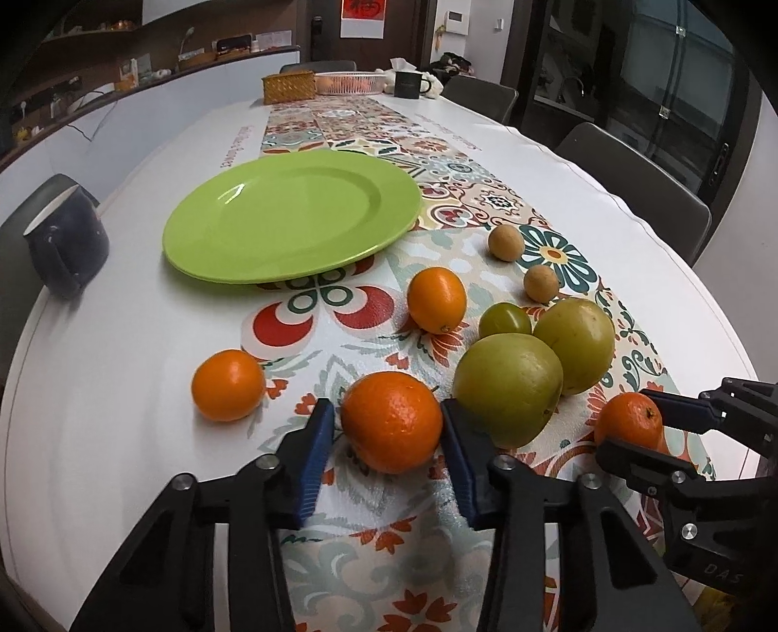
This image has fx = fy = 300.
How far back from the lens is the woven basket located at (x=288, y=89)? 63.3 centimeters
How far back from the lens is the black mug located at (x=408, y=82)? 69.2 centimeters
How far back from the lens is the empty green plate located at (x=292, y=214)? 22.5 centimeters
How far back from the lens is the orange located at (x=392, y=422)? 9.5 centimeters
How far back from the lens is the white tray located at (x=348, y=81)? 68.1 centimeters
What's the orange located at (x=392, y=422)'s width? 3.5 centimeters
